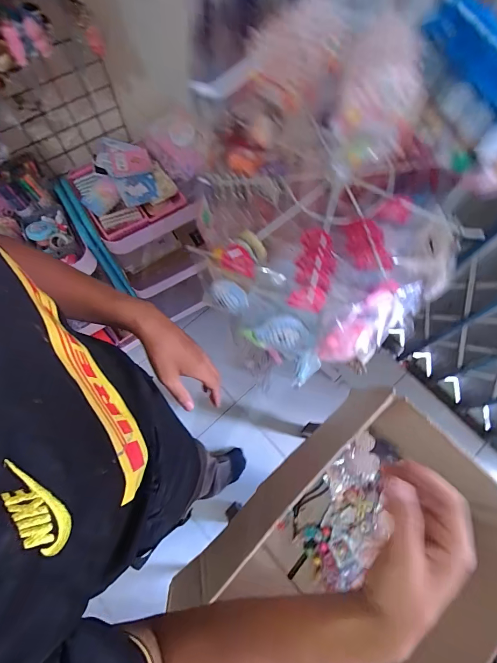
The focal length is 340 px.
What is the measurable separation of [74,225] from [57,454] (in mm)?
798

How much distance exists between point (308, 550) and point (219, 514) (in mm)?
518

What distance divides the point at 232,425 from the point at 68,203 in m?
0.934

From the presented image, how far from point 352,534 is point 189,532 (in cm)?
65.8

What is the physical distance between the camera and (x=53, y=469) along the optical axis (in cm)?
21.4

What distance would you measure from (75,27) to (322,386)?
3.985ft

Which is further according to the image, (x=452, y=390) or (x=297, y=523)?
(x=452, y=390)

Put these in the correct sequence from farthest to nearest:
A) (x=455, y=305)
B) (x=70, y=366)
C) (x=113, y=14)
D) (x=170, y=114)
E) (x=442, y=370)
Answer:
(x=442, y=370)
(x=455, y=305)
(x=170, y=114)
(x=113, y=14)
(x=70, y=366)

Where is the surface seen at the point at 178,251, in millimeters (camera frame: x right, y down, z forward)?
(-245, -279, 1201)

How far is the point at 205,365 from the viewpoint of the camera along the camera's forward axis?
50.3 cm

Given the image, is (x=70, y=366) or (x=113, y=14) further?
(x=113, y=14)

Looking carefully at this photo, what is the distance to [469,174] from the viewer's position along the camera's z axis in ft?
0.821

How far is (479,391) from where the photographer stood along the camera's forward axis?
1.223 meters

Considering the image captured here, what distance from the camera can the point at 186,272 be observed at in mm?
1159

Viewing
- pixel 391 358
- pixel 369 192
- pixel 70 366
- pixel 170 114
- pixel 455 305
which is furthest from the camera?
pixel 391 358

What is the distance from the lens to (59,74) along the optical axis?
2.346 feet

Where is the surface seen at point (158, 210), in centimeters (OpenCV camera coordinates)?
(-22.7, -30.8, 87.2)

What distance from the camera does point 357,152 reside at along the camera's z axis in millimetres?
271

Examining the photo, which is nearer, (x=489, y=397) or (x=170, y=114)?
(x=170, y=114)

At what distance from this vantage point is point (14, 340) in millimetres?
256

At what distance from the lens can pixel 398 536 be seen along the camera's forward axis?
284mm

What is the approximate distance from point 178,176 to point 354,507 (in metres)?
0.915

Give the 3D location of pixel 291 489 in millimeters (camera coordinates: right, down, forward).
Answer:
(87, 316, 689)
